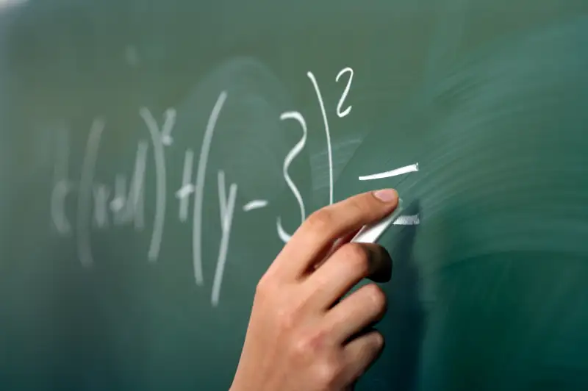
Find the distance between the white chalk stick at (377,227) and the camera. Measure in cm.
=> Roughly 41.3 centimetres.
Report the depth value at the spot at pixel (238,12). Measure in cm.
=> The depth is 56.8 centimetres.
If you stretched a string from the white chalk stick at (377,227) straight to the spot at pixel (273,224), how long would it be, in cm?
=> They're about 14.0 centimetres apart.
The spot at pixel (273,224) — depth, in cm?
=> 53.8 centimetres or so.
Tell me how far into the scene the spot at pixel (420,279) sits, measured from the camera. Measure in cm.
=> Depth: 46.6 centimetres.
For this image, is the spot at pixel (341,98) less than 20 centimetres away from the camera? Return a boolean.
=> False
